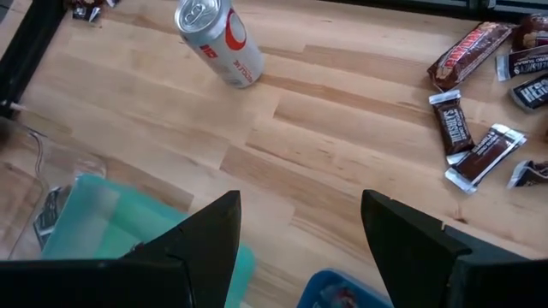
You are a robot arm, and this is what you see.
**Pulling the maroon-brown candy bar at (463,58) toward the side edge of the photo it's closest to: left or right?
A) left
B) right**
B

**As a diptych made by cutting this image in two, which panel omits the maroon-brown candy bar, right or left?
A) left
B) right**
A

